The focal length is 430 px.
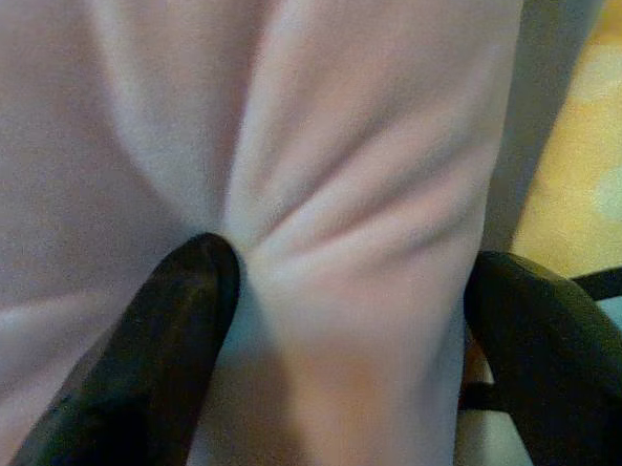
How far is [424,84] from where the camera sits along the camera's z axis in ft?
0.246

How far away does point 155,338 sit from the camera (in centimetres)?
6.6

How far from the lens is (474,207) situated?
8.7 cm

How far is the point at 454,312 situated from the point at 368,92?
4.9 cm

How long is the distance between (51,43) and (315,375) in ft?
0.249

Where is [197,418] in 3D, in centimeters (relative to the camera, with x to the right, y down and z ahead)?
(-2.1, 3.4, 7.9)

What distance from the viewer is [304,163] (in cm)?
8.2

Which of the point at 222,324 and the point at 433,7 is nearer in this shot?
the point at 433,7

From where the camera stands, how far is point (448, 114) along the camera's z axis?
78 millimetres

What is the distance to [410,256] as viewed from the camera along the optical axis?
8.4 cm

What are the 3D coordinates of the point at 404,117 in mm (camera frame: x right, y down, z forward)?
(17, -21, 77)

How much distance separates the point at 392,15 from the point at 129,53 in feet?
0.147

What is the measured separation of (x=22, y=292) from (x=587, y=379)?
0.328 feet

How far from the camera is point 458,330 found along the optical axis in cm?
9.5

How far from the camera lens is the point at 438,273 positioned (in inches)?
3.37

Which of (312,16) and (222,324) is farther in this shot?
(222,324)

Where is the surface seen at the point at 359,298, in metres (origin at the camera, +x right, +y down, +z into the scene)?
(0.009, 0.013, 0.084)

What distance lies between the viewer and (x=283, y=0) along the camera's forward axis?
0.069 m

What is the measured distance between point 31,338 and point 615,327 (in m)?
0.107

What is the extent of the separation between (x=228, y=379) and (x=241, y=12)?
0.071 meters
